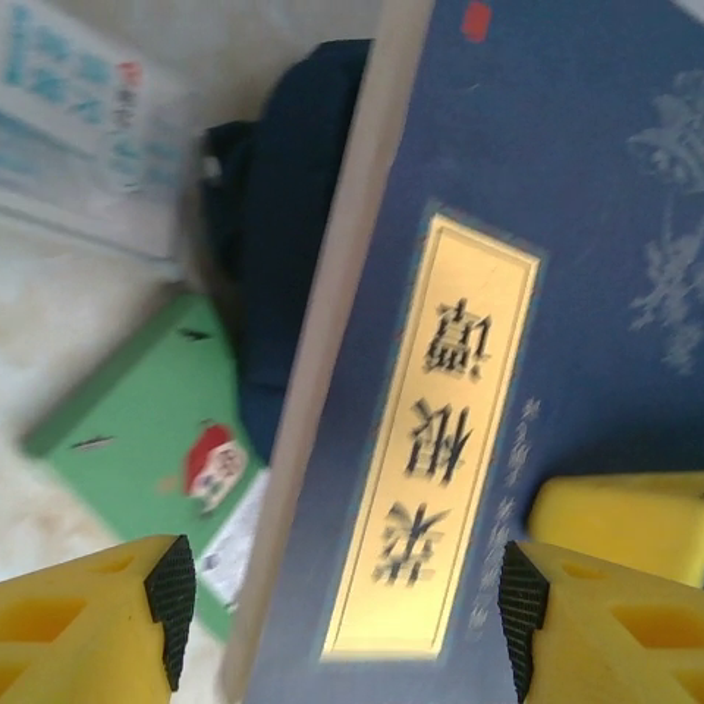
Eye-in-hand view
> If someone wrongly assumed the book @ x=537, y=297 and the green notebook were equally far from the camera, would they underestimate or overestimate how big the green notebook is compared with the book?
Underestimate
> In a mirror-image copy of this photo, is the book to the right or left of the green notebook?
Left
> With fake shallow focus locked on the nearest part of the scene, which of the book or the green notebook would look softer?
The green notebook
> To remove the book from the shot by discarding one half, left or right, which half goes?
Right
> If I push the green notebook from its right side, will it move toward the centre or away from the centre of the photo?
Away from the centre
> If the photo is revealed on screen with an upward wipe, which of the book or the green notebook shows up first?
The green notebook
